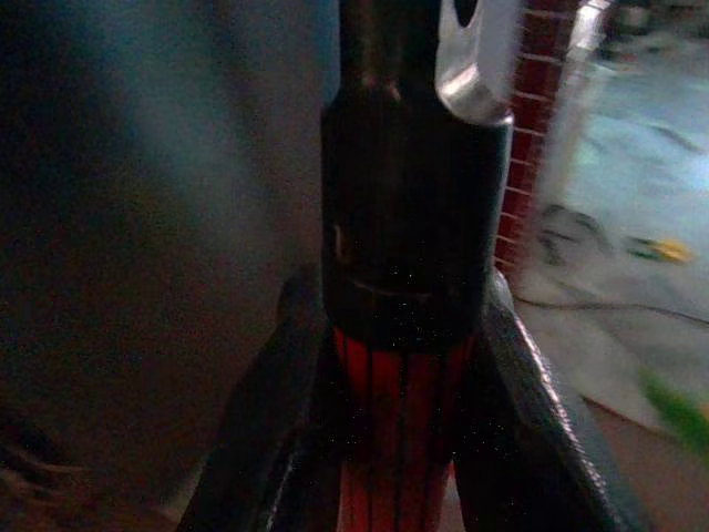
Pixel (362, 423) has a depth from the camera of 6.9 cm.
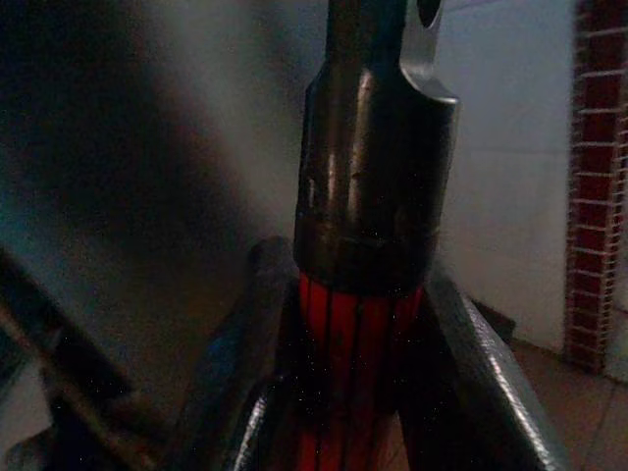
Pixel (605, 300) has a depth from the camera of 69.2 cm.
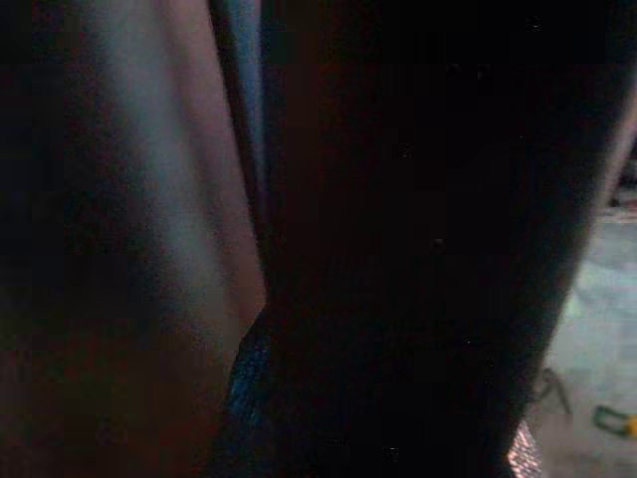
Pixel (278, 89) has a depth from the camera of 4.6 cm.
